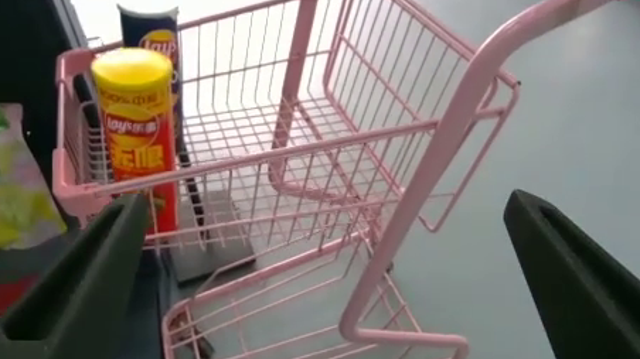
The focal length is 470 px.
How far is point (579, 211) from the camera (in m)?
1.41
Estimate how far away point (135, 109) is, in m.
0.41
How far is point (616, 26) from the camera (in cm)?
217.2
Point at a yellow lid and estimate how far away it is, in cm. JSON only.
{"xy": [130, 67], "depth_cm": 40.5}
